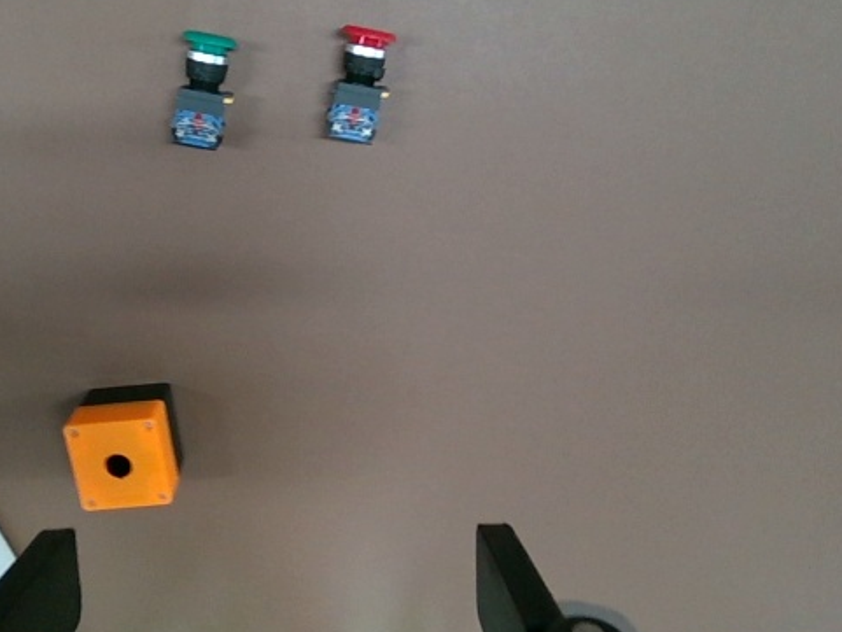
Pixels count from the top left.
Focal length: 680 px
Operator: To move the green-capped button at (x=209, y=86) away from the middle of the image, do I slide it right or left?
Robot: Left.
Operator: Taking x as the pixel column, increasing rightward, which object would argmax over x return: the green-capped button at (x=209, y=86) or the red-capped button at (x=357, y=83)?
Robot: The red-capped button.
